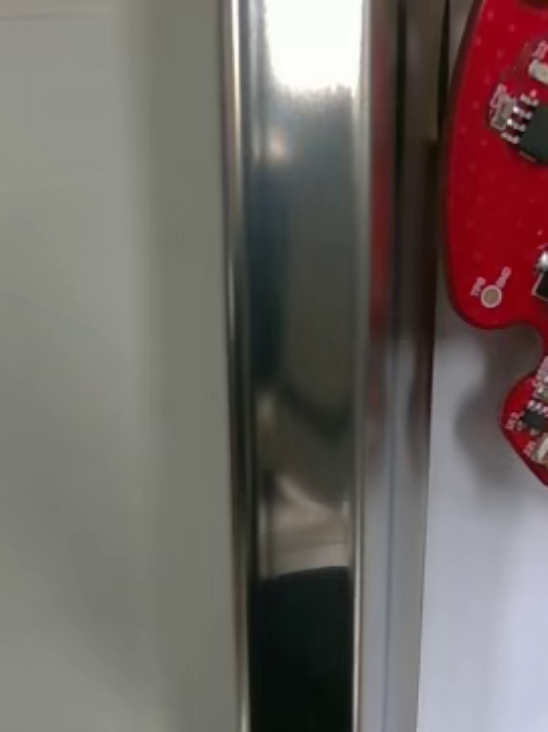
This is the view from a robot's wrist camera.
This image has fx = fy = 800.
[request] Tell me if pixel 122,524 is farther away than pixel 474,15.
A. Yes
B. No
[reply] A
[request] How far into the scene is pixel 183,466, counting from the camera?
A. 0.148m
B. 0.105m
[reply] B
[request] How far does pixel 108,104 lie from the point of view of this shot?
A. 0.097m
B. 0.212m
[reply] A
[request] Estimate the distance between the camera and pixel 176,666.
A. 0.444m
B. 0.111m
C. 0.055m
D. 0.222m
[reply] B
[request] Depth to pixel 460,304, please.
A. 0.090m
B. 0.057m
C. 0.037m
D. 0.023m
[reply] A
